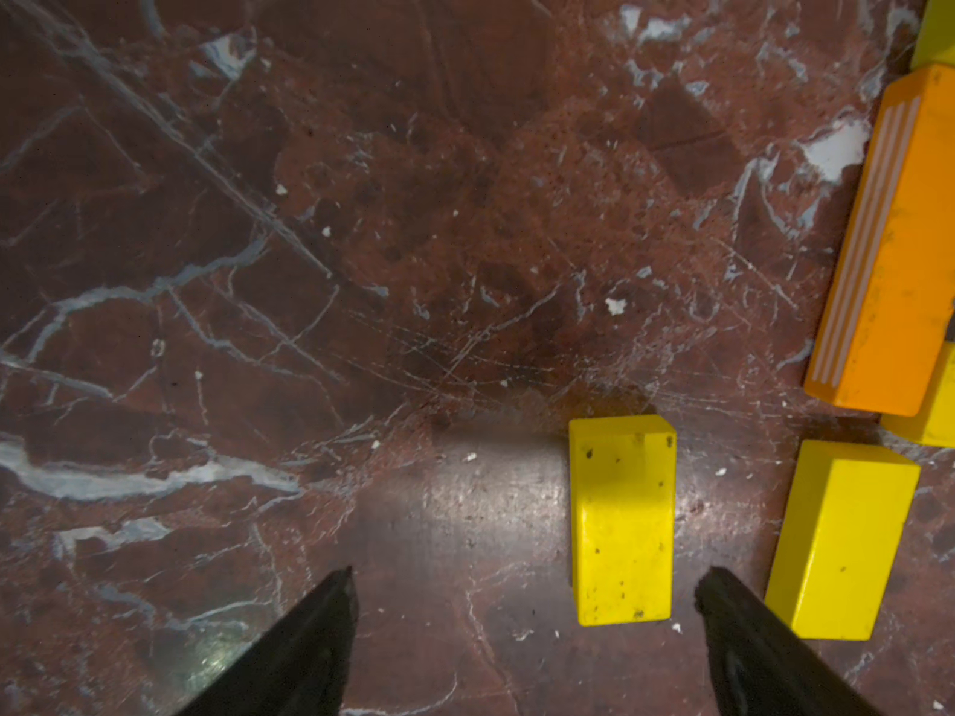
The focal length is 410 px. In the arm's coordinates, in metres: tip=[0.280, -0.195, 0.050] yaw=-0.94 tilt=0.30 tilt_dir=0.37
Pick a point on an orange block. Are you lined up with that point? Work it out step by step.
Orange block: at (948, 116)
Where the gripper would land: (519, 497)
Error right in the image ≈ 0.114 m
Error up in the image ≈ 0.106 m
Image right, in the arm's axes = (cos(yaw), sin(yaw)) = (cos(-0.94), sin(-0.94)) = (0.590, -0.808)
Image up, in the arm's axes = (-sin(yaw), cos(yaw)) = (0.808, 0.590)
Move = error right · image right + error up · image up = 0.114 · (0.590, -0.808) + 0.106 · (0.808, 0.590) = (0.153, -0.030) m
Goal = tip + move = (0.280, -0.195) + (0.153, -0.030) = (0.433, -0.225) m
Length of the move = √(0.153² + (-0.030)²) = 0.156 m
Lined up (within 0.02 m)? 0.156 ≥ 0.02, so no
